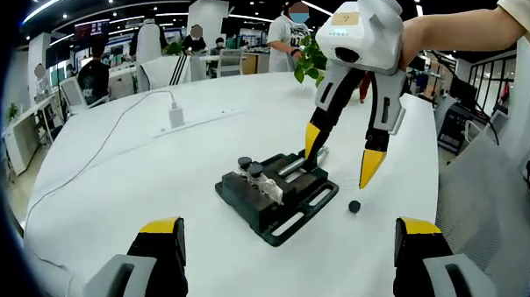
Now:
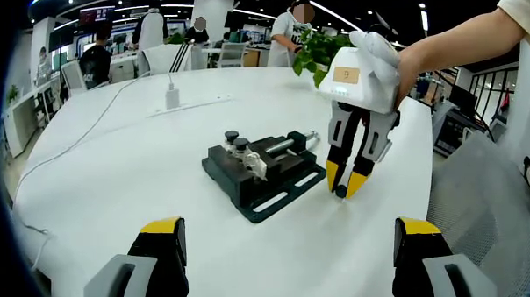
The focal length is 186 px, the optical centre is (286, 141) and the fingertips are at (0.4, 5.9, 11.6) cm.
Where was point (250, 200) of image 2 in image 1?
[268, 224]
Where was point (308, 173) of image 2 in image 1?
[321, 189]
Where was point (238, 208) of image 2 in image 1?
[257, 233]
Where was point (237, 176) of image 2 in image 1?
[255, 205]
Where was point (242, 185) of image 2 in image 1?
[261, 213]
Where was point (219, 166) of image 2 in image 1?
[236, 194]
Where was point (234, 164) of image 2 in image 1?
[252, 193]
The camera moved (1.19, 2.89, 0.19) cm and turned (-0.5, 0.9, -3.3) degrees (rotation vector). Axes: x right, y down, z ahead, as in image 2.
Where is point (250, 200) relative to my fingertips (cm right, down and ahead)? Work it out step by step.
In image 1: (268, 224)
Lens distortion: too large to triangulate
Depth by eye: about 20.9 cm
Right of the camera: about -4.3 cm
Down from the camera: about 6.9 cm
From the fingertips = (right, down, depth) - fingertips = (-4.3, 6.9, 20.9) - (0.4, 5.9, 11.6) = (-4.7, 1.0, 9.3) cm
Between the fingers? no
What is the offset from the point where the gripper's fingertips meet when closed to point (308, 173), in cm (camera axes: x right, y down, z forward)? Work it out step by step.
In image 1: (321, 189)
Lens distortion: too large to triangulate
Depth by eye: about 28.3 cm
Right of the camera = (x - centre x) * depth / focal length = (308 - 286) * 28.3 / 186 = 3.3 cm
Down from the camera = (y - centre y) * depth / focal length = (173 - 141) * 28.3 / 186 = 4.9 cm
From the fingertips = (right, down, depth) - fingertips = (3.3, 4.9, 28.3) - (0.4, 5.9, 11.6) = (2.9, -1.0, 16.7) cm
Between the fingers? no
